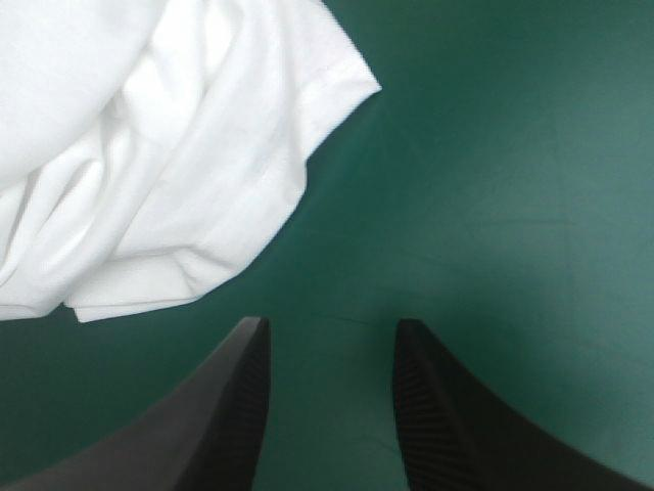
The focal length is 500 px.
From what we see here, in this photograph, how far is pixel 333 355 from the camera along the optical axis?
193 millimetres

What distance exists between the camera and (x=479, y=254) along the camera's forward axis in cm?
18.2

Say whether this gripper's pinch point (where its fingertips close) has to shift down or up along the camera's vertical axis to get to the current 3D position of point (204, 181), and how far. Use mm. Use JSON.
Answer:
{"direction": "up", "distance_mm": 48}

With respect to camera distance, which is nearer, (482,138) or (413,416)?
(413,416)

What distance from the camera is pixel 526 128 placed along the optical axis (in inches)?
7.24

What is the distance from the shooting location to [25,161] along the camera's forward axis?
0.652ft

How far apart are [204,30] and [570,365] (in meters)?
0.179

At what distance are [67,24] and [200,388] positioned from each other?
16.1 cm

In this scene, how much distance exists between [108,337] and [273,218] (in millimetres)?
92

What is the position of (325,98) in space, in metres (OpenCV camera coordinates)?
(0.000, -0.048, 0.199)

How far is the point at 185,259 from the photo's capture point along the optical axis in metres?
0.210

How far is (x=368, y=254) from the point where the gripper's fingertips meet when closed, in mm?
76

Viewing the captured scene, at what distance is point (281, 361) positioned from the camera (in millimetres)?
198

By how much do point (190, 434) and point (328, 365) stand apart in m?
0.125

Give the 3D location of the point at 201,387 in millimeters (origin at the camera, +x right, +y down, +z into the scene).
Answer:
(-21, 28, 86)

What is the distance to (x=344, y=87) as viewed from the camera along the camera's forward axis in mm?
199

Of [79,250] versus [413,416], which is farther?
[79,250]

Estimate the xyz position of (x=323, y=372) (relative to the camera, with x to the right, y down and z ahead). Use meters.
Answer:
(-0.001, 0.058, 0.193)

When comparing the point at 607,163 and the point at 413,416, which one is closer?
the point at 413,416

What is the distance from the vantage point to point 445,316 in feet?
0.599

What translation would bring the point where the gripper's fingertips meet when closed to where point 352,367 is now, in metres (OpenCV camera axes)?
(0.008, 0.023, 0.068)

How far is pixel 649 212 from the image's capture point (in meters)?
0.169

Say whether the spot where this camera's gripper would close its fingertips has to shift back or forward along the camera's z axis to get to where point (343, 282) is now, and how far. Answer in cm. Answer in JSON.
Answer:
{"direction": "forward", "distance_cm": 7.3}

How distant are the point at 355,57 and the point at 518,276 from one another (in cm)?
10.3
